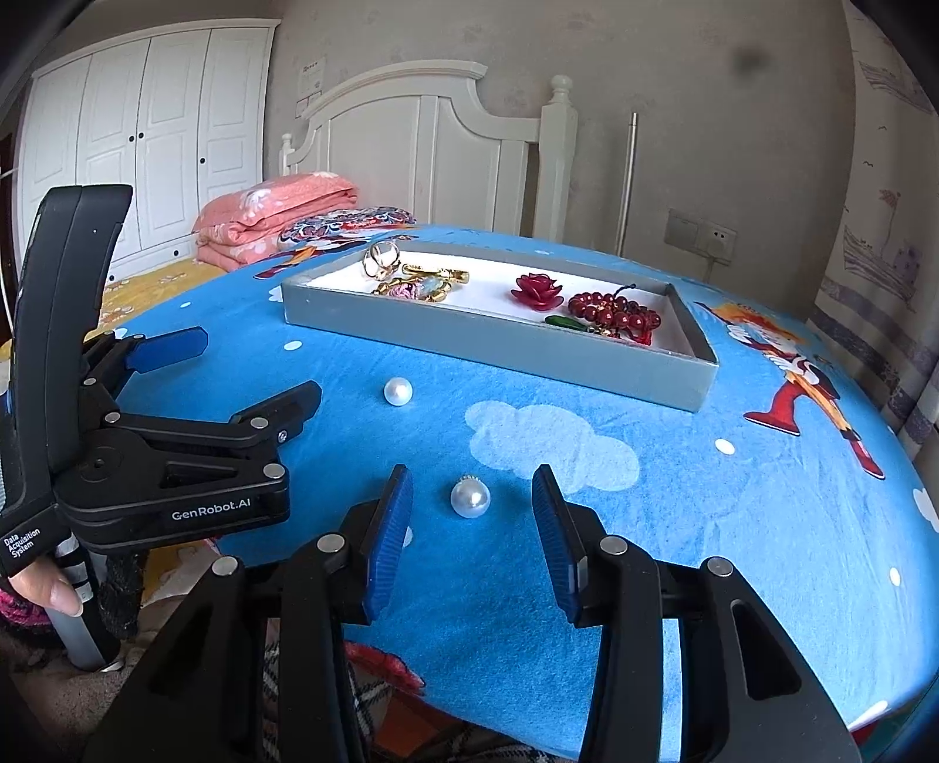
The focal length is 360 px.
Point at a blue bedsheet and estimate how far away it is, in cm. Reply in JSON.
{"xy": [675, 517], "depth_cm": 12.2}
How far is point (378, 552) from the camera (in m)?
0.08
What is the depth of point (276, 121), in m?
1.46
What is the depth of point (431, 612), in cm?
9.1
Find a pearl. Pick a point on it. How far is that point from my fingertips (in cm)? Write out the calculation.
Where the fingertips would meet: pixel (475, 487), depth ≈ 12.9 cm
Pearl: pixel (470, 498), depth ≈ 11.9 cm
Ahead = object depth - fingertip depth = 11.9 - 12.9 = -1.0 cm
Right of the fingertips ≈ -0.2 cm
Down from the fingertips ≈ 0.1 cm
Total distance = √(ahead² + right² + down²) = √((-1.0)² + (-0.2)² + 0.1²) = 1.0 cm
